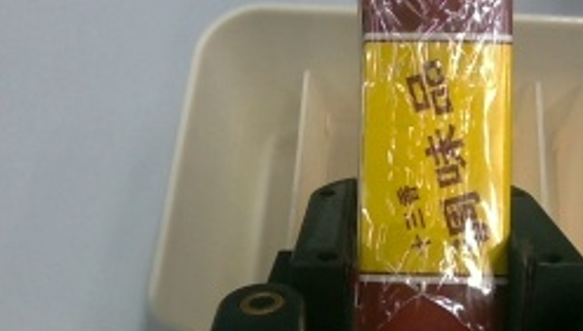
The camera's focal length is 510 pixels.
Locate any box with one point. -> 436,160
